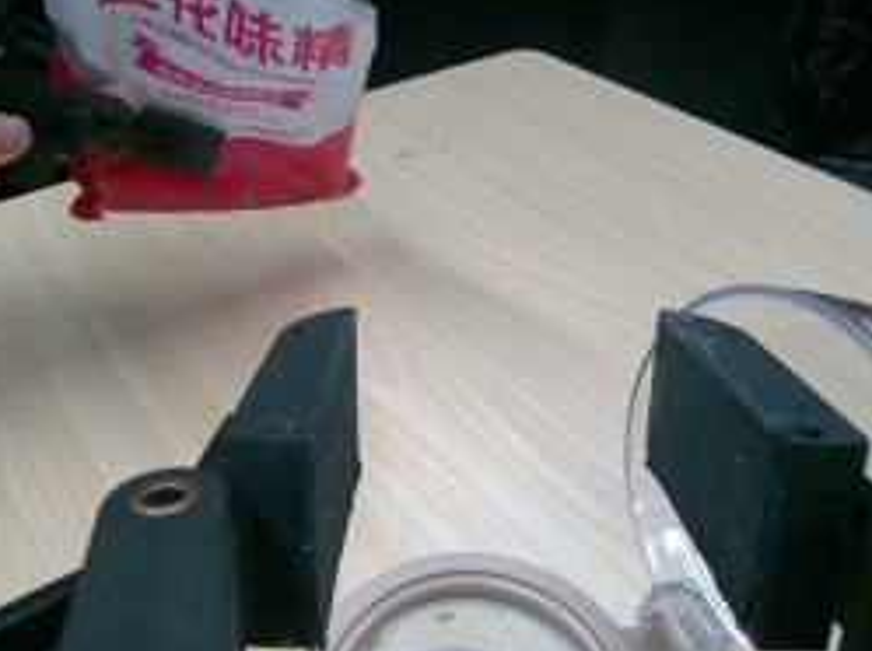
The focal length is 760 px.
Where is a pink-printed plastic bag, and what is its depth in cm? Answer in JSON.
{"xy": [208, 1], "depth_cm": 30.3}
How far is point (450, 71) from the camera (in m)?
0.667
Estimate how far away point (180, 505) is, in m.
0.067
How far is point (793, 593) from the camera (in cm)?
7.5
